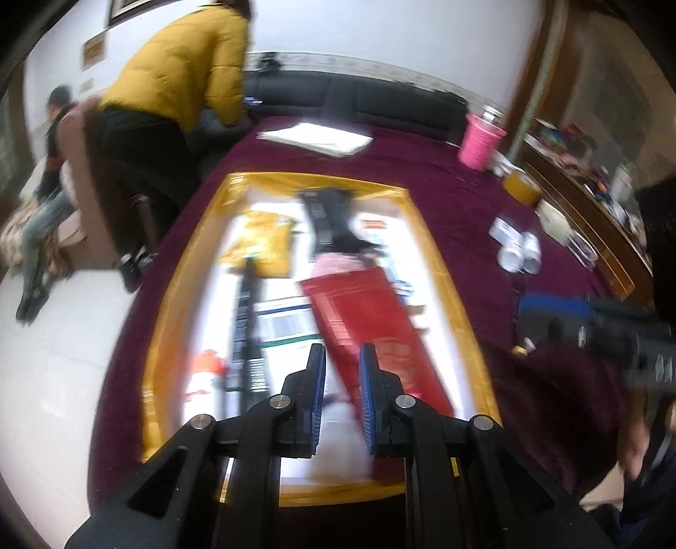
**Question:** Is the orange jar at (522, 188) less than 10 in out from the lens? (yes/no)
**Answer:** no

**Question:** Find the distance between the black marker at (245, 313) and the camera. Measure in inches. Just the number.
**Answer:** 7.1

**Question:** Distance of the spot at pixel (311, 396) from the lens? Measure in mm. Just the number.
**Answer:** 82

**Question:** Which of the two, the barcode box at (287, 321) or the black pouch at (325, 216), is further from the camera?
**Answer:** black pouch

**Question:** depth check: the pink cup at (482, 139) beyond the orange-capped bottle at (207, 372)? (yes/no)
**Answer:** yes

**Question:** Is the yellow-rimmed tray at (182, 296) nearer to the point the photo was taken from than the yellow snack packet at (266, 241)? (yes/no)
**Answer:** yes

